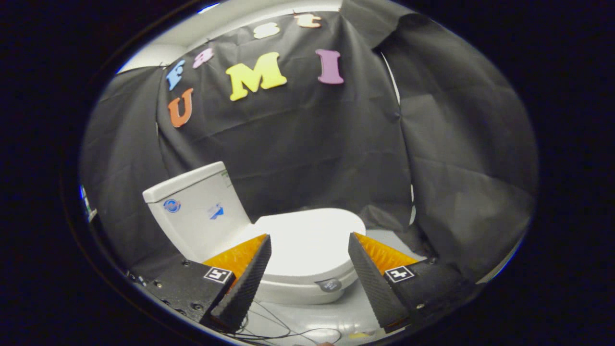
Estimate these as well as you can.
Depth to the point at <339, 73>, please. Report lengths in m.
0.739 m
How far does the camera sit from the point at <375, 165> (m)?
0.924 m
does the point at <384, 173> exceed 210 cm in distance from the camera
no
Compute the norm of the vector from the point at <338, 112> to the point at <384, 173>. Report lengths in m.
0.516 m
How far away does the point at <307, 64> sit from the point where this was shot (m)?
0.731 m
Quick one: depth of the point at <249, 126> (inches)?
36.1 in
